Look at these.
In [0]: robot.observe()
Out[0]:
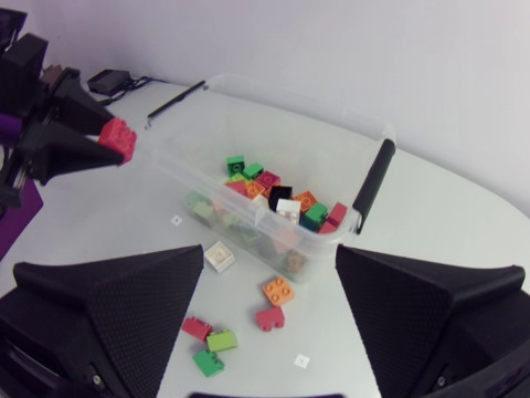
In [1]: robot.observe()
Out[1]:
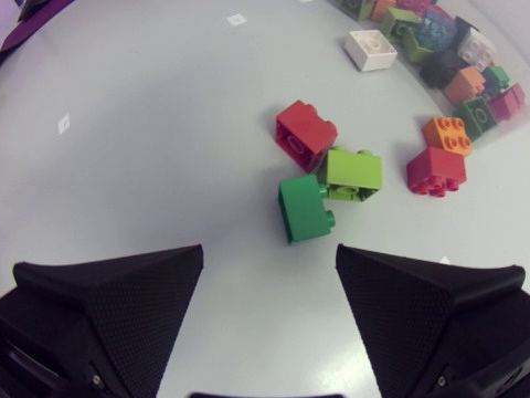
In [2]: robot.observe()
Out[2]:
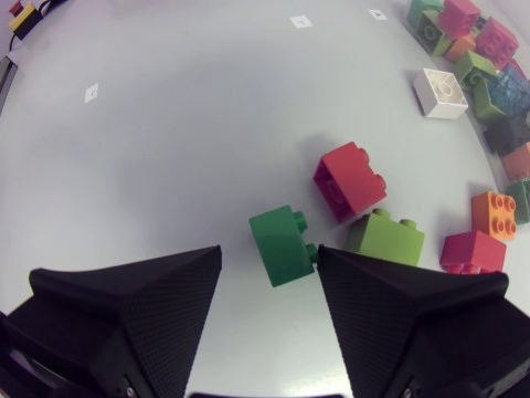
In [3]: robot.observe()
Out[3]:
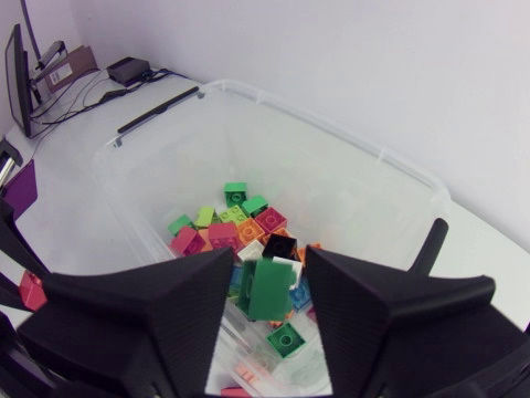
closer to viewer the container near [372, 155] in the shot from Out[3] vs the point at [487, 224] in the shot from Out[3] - The container near [372, 155] in the shot from Out[3].
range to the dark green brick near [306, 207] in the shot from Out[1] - 0.123 metres.
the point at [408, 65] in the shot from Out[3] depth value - 0.294 metres.
